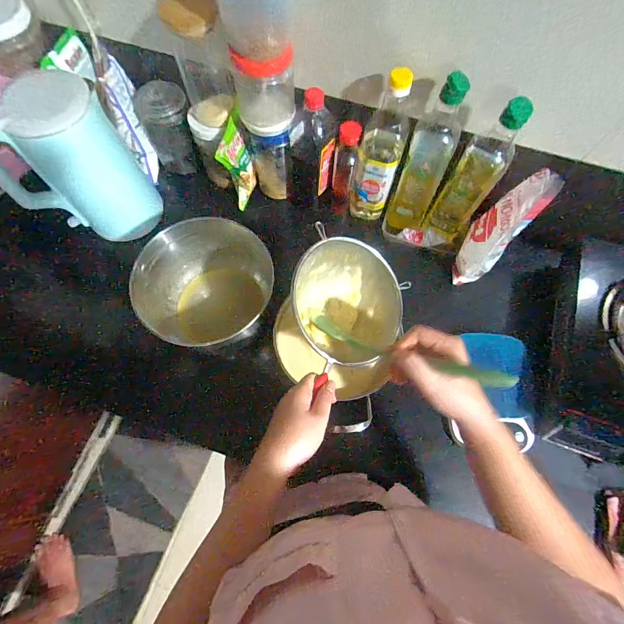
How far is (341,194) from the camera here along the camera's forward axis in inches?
26.92

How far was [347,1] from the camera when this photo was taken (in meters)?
0.47

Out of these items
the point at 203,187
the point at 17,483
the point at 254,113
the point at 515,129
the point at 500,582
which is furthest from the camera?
the point at 17,483

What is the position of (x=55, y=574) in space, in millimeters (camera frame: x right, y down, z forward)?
(-864, 884, 1107)

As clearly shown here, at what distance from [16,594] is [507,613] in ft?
4.95

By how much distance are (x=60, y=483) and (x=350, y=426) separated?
1.24 metres

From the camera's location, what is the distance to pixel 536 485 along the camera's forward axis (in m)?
0.33

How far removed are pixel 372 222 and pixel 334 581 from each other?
619mm

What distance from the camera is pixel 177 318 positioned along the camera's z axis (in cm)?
63.5

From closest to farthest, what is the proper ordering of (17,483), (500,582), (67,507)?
(500,582), (17,483), (67,507)

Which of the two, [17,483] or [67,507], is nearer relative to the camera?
[17,483]

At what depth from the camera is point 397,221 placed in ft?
2.22

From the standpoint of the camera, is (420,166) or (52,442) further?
(52,442)

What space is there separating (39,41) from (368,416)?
0.90m

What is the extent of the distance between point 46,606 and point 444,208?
166.6 cm

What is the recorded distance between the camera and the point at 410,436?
47.1cm

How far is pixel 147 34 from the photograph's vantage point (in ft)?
2.05

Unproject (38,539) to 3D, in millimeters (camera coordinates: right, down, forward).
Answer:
(-920, 766, 1105)

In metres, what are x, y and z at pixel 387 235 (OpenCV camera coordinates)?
(0.161, -0.162, 0.699)

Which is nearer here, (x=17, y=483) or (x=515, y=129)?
(x=515, y=129)

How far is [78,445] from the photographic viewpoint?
1221mm

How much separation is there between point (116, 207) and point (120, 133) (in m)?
0.15

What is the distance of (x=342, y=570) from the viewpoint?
228mm
